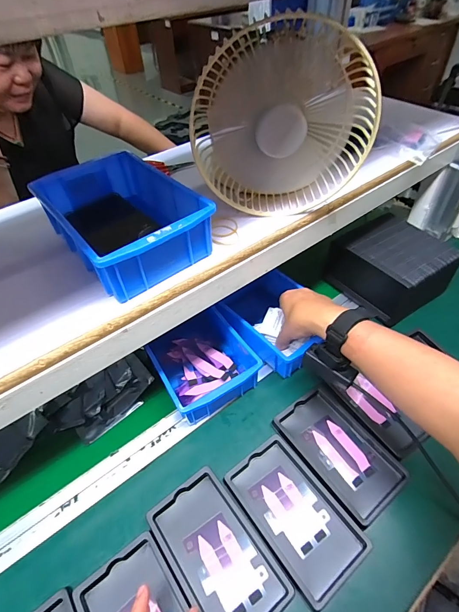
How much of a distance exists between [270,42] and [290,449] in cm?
46.6

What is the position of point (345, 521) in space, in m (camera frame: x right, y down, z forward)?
(0.135, 0.250, 0.393)

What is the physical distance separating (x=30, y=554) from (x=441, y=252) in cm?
72.2

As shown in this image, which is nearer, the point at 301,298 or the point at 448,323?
the point at 301,298

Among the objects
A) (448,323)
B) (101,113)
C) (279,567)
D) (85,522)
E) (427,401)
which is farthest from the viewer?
(101,113)

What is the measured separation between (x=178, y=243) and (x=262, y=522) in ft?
1.11

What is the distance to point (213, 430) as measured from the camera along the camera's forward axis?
1.577 ft

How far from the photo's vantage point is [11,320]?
0.34 meters

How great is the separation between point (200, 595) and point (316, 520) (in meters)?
0.15

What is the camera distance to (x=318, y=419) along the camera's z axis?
0.48 meters

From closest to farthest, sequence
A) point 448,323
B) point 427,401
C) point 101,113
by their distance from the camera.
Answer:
1. point 427,401
2. point 448,323
3. point 101,113

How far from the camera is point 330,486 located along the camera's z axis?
41.7 cm

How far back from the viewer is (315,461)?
443 millimetres

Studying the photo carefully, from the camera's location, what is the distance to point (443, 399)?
1.061ft

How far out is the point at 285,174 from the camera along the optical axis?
0.44m

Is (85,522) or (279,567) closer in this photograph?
(279,567)

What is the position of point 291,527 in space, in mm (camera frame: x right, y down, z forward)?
(74, 260, 397)

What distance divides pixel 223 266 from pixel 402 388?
0.23 metres

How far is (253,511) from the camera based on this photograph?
0.41 meters

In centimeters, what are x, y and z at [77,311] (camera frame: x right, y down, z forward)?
(-16.3, 0.6, 35.9)

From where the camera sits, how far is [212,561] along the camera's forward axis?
1.234 ft

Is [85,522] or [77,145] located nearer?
[85,522]

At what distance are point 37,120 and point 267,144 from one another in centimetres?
71.3
